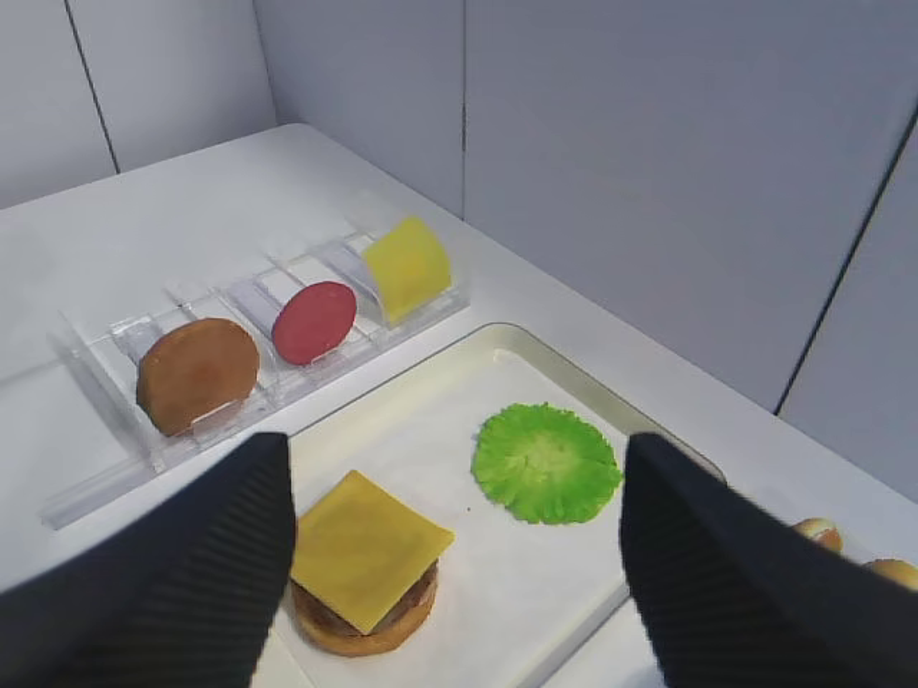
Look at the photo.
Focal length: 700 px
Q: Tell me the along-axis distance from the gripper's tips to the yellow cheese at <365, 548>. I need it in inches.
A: 10.2 in.
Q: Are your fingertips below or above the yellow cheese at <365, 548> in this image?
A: Above.
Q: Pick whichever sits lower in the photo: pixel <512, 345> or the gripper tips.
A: The gripper tips.
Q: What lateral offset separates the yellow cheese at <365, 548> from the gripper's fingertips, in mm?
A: Left 60 mm.
